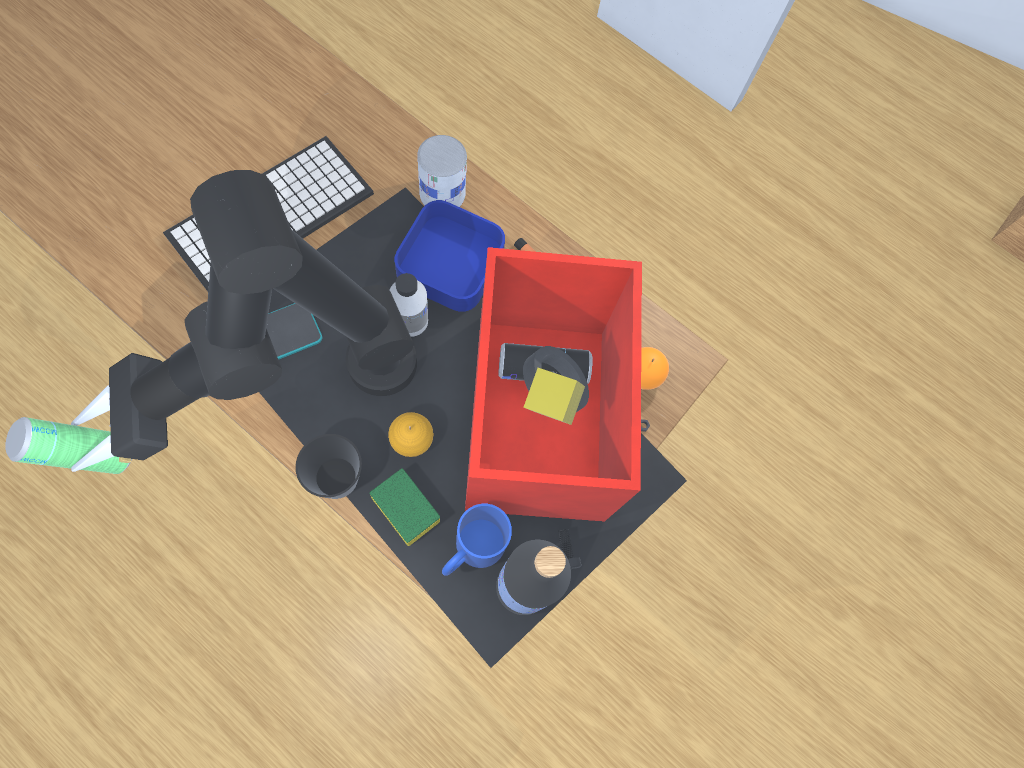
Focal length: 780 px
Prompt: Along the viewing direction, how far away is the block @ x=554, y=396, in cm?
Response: about 97.8 cm

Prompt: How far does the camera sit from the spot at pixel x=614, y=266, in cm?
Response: about 100.5 cm

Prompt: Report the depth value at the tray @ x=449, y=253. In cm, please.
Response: about 123.6 cm

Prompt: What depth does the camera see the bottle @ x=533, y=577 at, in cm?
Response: about 84.7 cm

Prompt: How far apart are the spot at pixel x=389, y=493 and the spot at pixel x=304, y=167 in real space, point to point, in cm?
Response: about 55.6 cm

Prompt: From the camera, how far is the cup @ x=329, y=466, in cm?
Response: about 110.8 cm

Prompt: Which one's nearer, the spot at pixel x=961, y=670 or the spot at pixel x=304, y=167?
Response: the spot at pixel x=304, y=167

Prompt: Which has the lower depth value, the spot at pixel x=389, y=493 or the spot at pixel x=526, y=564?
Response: the spot at pixel x=526, y=564

